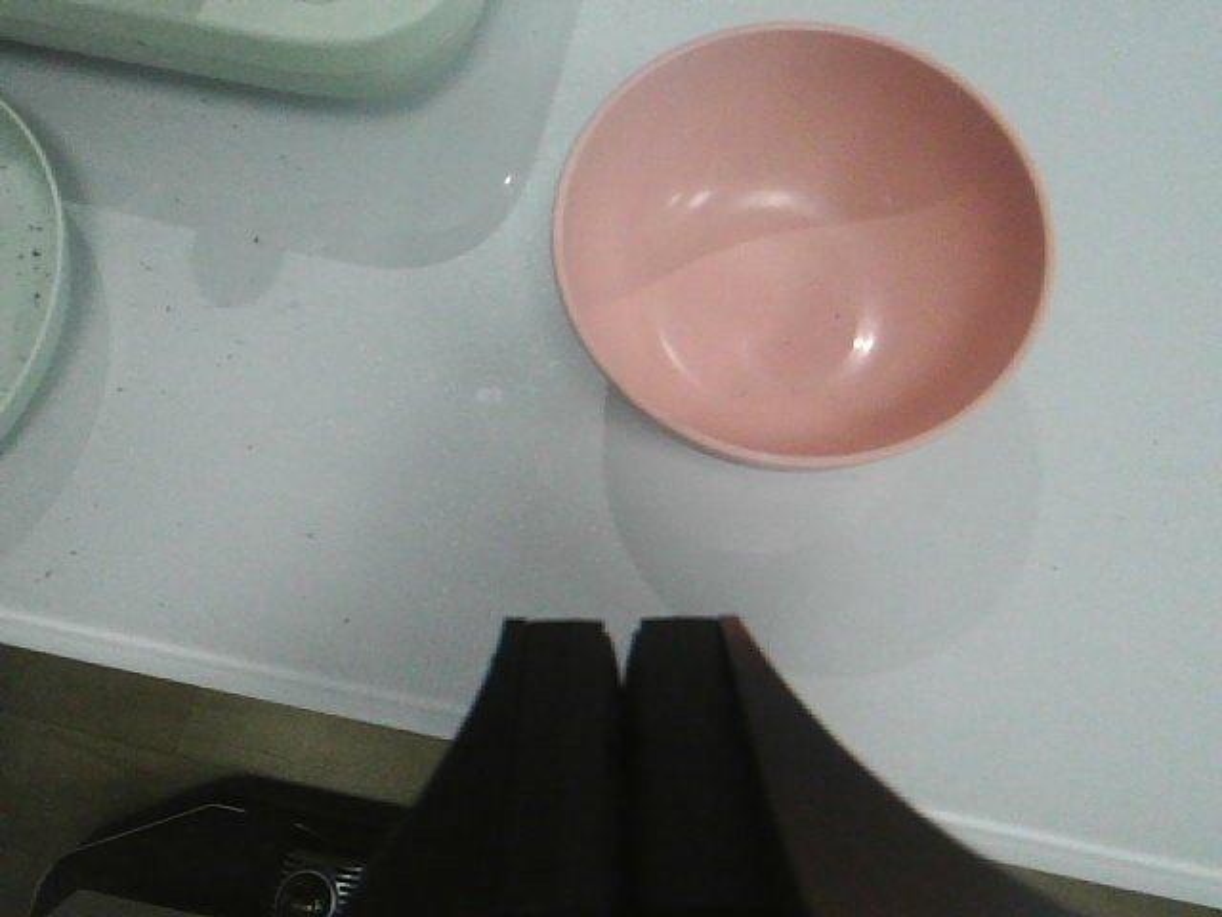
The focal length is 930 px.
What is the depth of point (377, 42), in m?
0.28
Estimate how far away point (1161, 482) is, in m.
0.29
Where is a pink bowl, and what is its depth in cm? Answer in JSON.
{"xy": [804, 237], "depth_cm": 30.3}
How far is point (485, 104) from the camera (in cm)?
33.7
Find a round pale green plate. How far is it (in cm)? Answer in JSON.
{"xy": [31, 211], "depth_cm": 32.0}
